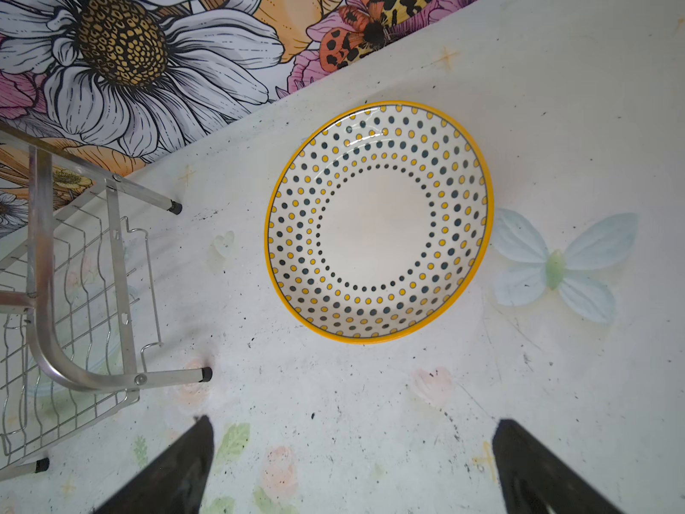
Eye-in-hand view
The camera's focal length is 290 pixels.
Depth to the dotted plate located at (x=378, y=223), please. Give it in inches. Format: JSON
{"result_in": 10.8}
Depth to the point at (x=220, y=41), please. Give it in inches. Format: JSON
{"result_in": 13.6}
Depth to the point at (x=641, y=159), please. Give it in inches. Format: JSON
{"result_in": 9.1}
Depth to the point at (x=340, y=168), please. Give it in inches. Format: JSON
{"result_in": 12.0}
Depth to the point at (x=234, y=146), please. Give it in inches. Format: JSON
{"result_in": 16.5}
